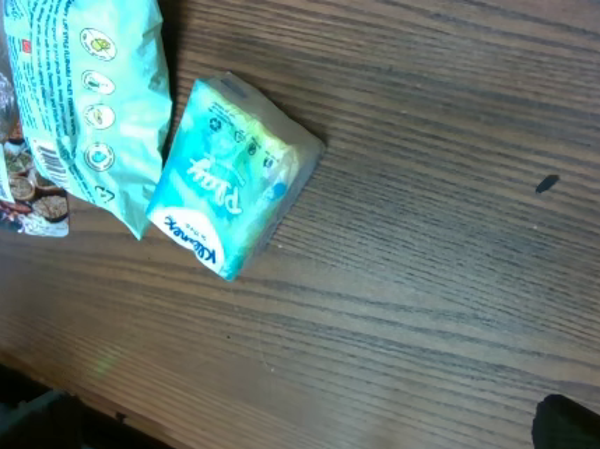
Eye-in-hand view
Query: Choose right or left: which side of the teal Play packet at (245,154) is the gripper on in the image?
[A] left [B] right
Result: B
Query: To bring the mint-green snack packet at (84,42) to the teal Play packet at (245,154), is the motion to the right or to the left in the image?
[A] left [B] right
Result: B
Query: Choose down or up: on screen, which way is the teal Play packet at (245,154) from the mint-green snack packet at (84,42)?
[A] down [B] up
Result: A
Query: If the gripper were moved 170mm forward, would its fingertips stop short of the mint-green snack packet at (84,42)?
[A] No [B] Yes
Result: A
